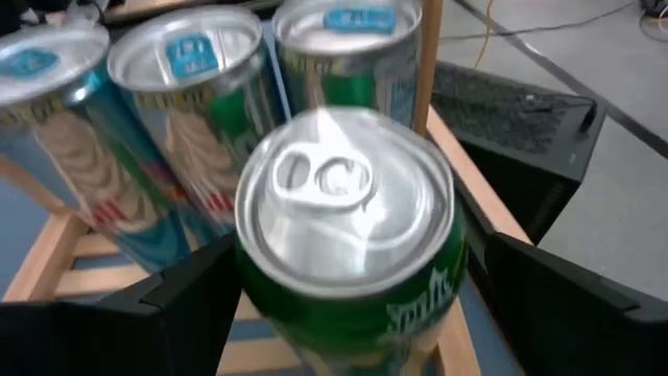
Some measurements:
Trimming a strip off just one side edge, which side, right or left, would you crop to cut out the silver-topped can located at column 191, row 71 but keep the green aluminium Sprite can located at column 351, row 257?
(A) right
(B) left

B

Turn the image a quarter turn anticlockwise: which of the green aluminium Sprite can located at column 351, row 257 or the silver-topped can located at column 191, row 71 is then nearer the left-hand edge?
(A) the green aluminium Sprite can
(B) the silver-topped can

B

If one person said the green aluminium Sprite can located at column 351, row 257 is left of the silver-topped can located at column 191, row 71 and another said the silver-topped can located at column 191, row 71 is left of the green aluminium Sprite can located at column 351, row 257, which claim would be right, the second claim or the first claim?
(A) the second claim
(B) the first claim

A

